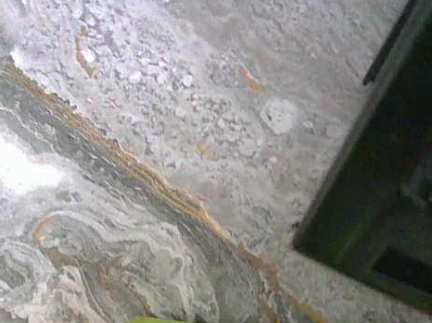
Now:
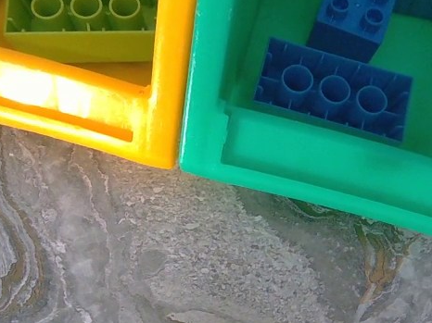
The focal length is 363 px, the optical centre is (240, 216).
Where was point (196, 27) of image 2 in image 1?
out of view
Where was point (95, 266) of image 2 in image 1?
out of view
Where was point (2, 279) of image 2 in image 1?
out of view
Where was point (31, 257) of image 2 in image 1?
out of view
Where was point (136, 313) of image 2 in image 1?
out of view
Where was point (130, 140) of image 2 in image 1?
out of view
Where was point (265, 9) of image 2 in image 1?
out of view
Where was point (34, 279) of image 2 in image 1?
out of view
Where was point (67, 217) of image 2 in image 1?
out of view
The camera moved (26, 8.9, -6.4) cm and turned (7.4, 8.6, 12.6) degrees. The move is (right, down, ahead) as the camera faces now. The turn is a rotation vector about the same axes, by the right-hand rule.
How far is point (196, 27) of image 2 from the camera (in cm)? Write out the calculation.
Same point in image 1: out of view, so can't triangulate
Estimated depth ~ 10.2 cm
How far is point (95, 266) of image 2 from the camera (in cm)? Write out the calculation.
Same point in image 1: out of view, so can't triangulate
Estimated depth ~ 15.6 cm
